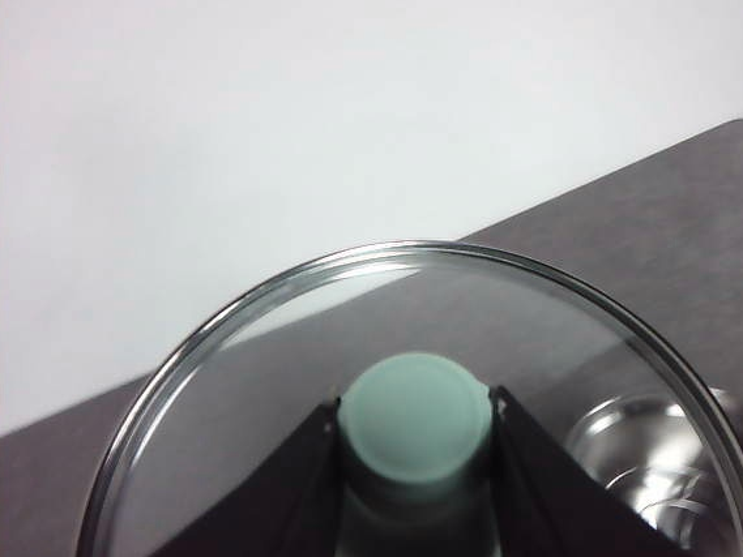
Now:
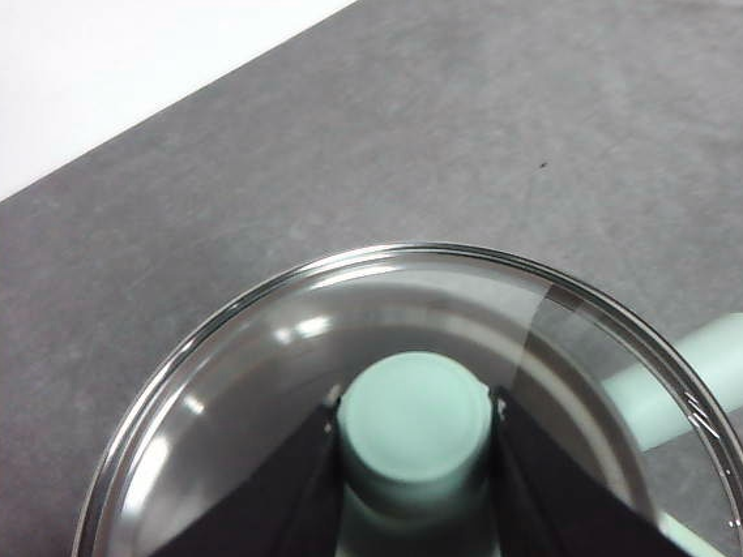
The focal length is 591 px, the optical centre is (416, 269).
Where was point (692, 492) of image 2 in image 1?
out of view
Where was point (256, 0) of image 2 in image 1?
[549, 169]
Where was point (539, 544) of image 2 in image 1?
on the gripper
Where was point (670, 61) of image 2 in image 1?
out of view
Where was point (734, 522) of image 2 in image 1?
moved
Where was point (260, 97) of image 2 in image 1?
[541, 235]
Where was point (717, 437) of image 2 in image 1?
moved
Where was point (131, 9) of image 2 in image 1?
[477, 171]
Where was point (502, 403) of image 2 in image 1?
on the gripper
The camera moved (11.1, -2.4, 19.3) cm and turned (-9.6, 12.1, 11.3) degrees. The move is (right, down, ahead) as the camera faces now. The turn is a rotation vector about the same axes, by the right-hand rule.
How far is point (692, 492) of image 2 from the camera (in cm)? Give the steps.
Same point in image 1: out of view, so can't triangulate
Depth ≈ 29.4 cm
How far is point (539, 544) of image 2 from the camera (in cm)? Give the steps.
Same point in image 1: it moves with the camera, so can't triangulate
Depth ≈ 7.8 cm
